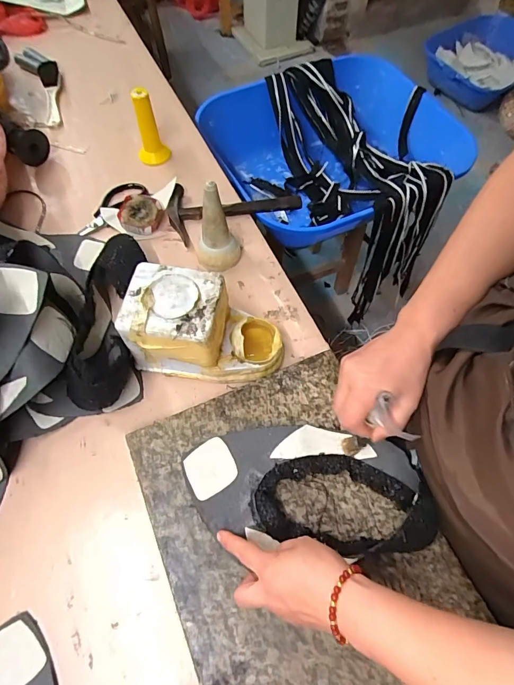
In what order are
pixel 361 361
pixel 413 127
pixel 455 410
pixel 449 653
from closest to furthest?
pixel 449 653 < pixel 455 410 < pixel 361 361 < pixel 413 127

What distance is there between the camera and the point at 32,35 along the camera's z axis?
0.94m

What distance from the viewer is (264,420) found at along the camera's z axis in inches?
19.59

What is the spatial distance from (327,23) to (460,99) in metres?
0.93

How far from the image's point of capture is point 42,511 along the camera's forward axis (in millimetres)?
464

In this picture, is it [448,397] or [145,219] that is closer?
[448,397]

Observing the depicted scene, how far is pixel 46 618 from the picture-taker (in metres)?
0.41

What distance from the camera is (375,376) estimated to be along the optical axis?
359mm

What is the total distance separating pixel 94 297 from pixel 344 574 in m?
0.47

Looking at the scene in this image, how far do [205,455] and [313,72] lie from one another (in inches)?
41.73

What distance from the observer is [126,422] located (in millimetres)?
516

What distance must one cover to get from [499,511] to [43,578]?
0.47 meters

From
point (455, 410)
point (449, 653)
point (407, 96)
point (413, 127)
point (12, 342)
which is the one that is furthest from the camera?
point (407, 96)

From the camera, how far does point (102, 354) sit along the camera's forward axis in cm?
54.3

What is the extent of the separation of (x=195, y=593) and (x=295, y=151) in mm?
1083

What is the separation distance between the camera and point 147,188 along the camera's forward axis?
28.60 inches

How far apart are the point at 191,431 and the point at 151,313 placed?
158 mm

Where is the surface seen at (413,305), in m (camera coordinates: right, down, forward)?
(0.157, -0.037, 0.383)

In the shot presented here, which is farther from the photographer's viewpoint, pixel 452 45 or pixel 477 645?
pixel 452 45

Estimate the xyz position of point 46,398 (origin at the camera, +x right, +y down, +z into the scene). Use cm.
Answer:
(-27.6, 7.4, 50.5)

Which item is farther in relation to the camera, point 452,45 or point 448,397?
point 452,45

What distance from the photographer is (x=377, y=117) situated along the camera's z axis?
3.747 ft

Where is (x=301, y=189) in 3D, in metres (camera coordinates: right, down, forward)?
(0.125, -0.433, 1.085)
